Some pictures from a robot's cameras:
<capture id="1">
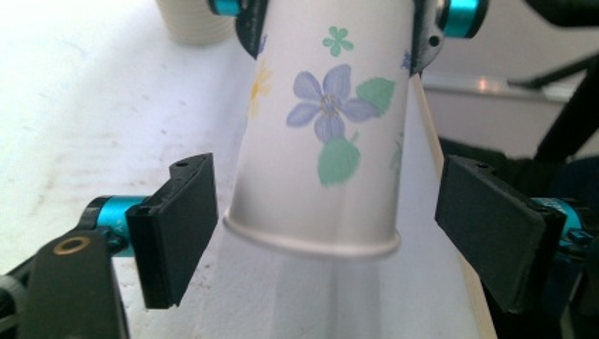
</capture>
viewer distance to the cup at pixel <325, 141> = 10.3 centimetres.
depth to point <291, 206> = 10.4 centimetres.
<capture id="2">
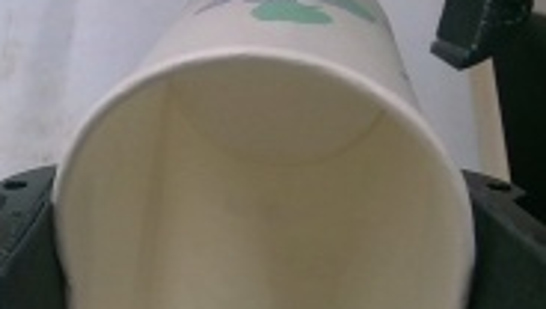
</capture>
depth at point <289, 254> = 12.9 centimetres.
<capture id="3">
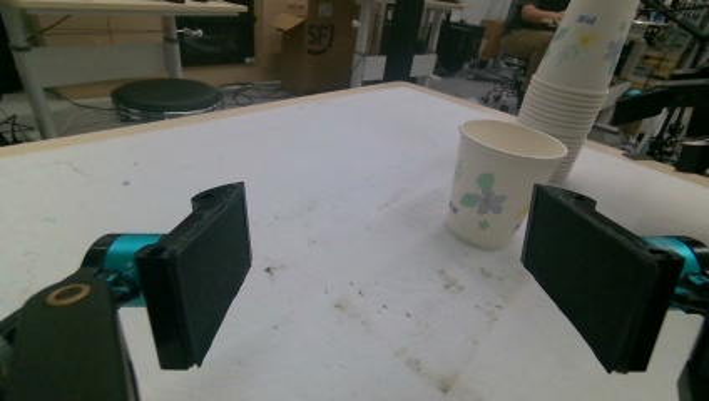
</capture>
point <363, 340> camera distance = 19.2 centimetres.
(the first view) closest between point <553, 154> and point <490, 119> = Point <553, 154>.
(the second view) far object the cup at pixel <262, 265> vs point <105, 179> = The cup at pixel <262, 265>.
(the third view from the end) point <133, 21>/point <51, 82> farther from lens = Point <133, 21>.
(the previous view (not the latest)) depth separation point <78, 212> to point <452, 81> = 14.6 centimetres.
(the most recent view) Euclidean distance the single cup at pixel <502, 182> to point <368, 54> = 218.6 centimetres.
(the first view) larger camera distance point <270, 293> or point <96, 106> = Point <96, 106>.
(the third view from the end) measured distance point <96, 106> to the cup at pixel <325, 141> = 23.1 centimetres.
